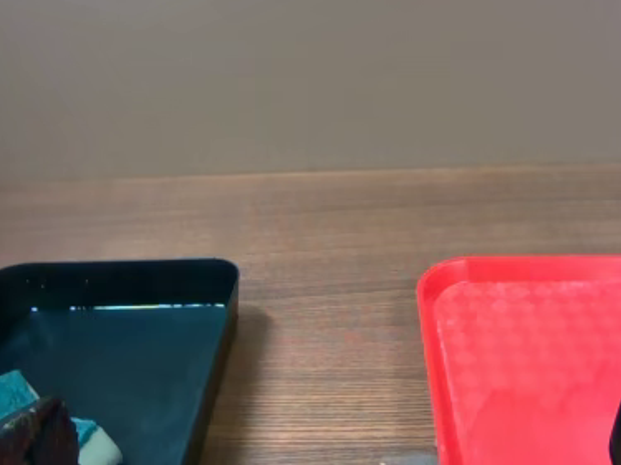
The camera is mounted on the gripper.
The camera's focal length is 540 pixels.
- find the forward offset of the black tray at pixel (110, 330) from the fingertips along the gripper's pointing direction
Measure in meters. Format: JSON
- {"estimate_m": 0.241}
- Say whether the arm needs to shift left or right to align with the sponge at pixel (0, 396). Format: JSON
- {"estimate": "left"}
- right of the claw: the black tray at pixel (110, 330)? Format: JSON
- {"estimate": false}
